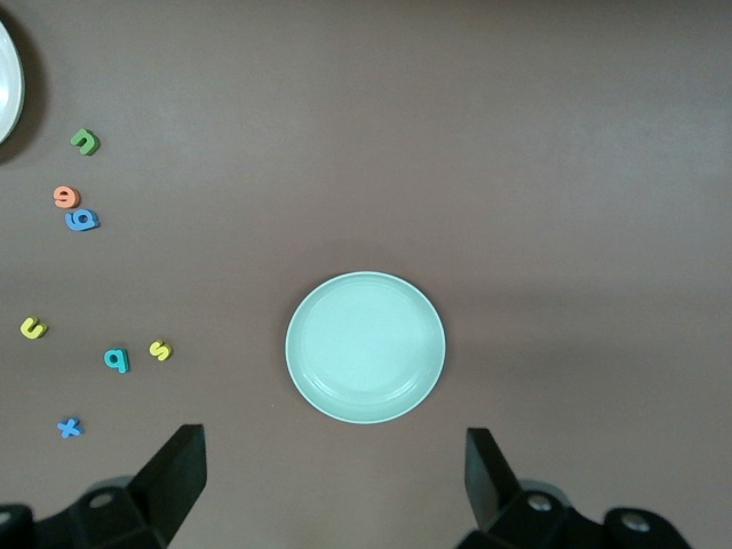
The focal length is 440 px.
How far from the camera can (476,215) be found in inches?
21.44

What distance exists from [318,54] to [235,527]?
0.637 m

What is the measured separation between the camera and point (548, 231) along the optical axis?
1.803ft

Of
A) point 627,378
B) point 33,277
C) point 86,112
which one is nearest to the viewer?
point 86,112

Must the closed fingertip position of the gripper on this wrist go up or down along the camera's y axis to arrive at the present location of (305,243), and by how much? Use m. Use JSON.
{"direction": "up", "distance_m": 0.101}

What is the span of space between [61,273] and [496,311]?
553mm

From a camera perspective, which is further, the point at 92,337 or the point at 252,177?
the point at 92,337

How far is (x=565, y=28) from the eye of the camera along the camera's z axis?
50.6 centimetres

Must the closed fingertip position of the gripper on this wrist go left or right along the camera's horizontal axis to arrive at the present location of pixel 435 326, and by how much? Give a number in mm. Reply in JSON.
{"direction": "right", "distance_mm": 93}

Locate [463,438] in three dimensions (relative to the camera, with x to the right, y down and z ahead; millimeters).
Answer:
(129, 221, 599)

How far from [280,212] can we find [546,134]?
333 mm

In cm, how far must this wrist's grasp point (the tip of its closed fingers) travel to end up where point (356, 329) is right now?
40.1

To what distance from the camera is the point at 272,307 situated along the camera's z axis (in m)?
0.563

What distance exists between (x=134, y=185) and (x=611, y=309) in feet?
2.027

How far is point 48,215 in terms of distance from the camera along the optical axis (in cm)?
53.6

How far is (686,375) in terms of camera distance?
588mm

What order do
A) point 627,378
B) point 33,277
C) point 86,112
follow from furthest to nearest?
point 627,378, point 33,277, point 86,112

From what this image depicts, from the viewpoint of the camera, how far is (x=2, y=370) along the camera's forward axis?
1.877 ft

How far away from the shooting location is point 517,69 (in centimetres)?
51.3

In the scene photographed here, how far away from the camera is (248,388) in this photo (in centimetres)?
58.3

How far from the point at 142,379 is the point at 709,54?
2.635 feet

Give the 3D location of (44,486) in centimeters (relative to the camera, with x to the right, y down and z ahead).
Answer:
(-44.8, 29.0, 60.5)

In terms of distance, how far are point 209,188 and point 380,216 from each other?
209 millimetres

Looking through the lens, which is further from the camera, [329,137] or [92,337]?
[92,337]

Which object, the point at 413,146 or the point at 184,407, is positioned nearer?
the point at 413,146

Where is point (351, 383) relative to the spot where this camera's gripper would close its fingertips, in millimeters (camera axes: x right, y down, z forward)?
(-11, 80, 414)

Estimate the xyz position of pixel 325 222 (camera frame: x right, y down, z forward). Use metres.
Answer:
(-0.053, -0.066, 0.543)
